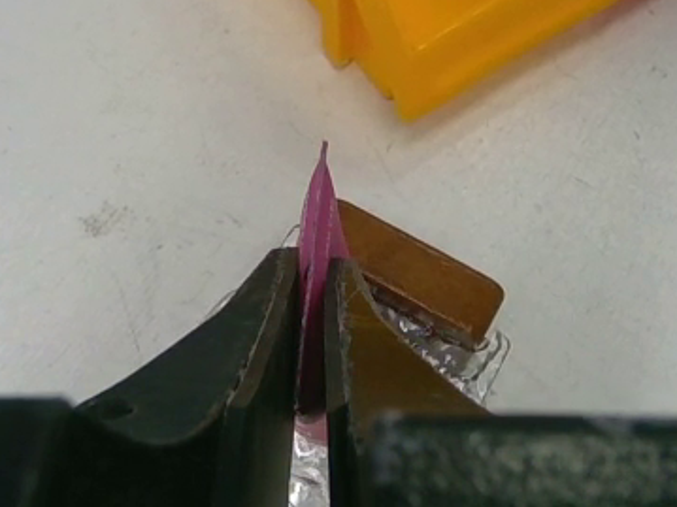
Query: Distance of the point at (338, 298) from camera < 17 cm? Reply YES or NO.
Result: YES
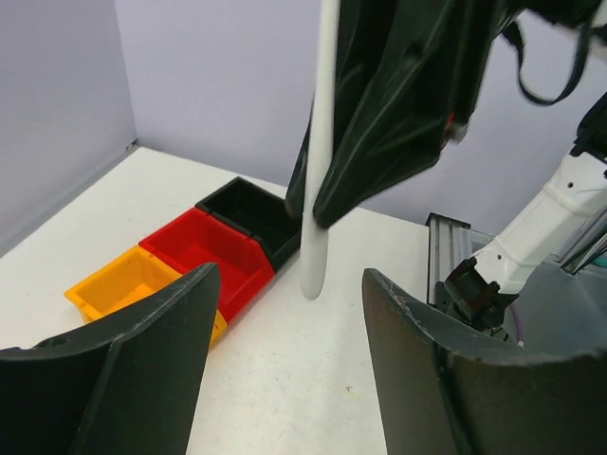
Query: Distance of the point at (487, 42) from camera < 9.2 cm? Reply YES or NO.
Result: NO
